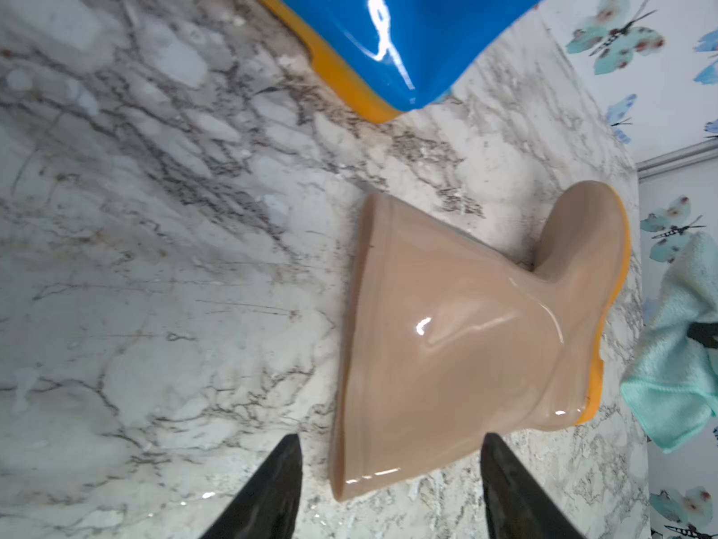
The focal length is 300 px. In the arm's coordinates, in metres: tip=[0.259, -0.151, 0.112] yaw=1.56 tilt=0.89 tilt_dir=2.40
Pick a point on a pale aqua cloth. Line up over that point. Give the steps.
Pale aqua cloth: pixel (684, 378)
Going straight down, the gripper lands at: (387, 445)
Gap right in the picture ~ 0.311 m
Gap up in the picture ~ -0.011 m, after correcting for the viewing angle (in raw pixels, the point is above the landing spot)
Picture right, in the arm's axes = (cos(yaw), sin(yaw)) = (cos(1.56), sin(1.56)) = (0.011, 1.000)
Picture up, in the arm's axes = (-sin(yaw), cos(yaw)) = (-1.000, 0.011)
Move = gap right * picture right + gap up * picture up = 0.311 * (0.011, 1.000) + (-0.011) * (-1.000, 0.011) = (0.014, 0.311) m
Goal = tip + move = (0.259, -0.151) + (0.014, 0.311) = (0.273, 0.160) m
Distance to move = sqrt(0.014**2 + 0.311**2) = 0.311 m
Already lined up (within 0.02 m)? 0.311 >= 0.02, so no
